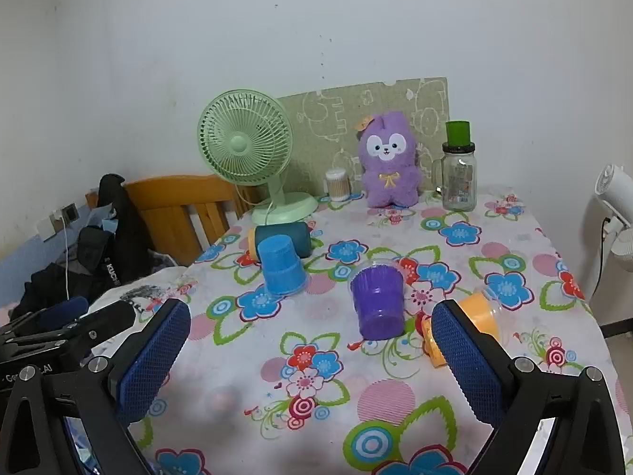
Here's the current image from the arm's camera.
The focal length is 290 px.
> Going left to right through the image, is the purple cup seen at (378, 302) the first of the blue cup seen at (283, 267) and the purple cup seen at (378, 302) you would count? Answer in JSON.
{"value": "no"}
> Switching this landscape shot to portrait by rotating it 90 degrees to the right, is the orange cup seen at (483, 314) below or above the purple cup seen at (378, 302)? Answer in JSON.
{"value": "below"}
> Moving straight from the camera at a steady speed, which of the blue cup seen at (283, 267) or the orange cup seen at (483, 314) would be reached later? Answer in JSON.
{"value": "the blue cup"}
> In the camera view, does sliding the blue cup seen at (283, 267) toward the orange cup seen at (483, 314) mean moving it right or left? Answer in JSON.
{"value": "right"}
